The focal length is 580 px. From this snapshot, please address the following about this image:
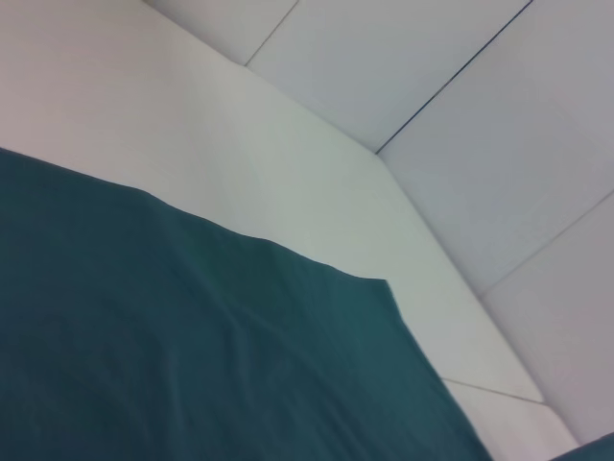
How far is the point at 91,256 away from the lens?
0.365 m

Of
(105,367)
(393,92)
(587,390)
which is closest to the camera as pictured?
(105,367)

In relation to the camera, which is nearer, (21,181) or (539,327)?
(21,181)

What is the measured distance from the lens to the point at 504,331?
3.029 ft

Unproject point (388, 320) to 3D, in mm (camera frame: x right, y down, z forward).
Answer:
(95, 94, 633)

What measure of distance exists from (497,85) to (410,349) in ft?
1.950

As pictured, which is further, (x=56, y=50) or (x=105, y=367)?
(x=56, y=50)

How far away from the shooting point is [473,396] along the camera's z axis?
659 mm

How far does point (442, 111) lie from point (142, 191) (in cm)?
76.5

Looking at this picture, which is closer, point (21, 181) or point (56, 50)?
point (21, 181)

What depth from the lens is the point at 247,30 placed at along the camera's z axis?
0.867 metres

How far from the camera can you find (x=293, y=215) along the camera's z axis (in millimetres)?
644

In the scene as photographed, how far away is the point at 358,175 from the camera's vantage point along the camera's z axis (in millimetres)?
963

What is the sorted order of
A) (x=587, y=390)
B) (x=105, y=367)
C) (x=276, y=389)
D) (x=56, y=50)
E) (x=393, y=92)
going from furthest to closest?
(x=393, y=92), (x=587, y=390), (x=56, y=50), (x=276, y=389), (x=105, y=367)

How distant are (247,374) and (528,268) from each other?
64.7 cm

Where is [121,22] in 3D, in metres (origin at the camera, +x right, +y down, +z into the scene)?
(-0.204, -0.240, 0.672)

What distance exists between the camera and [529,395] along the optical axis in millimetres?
803

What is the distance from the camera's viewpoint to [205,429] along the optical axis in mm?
334

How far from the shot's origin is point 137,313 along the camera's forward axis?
1.178ft

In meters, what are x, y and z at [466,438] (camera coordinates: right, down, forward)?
(0.160, 0.197, 0.566)

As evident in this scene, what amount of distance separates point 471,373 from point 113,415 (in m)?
0.513

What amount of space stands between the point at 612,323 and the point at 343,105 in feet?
1.802

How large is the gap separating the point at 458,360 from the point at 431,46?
1.862ft
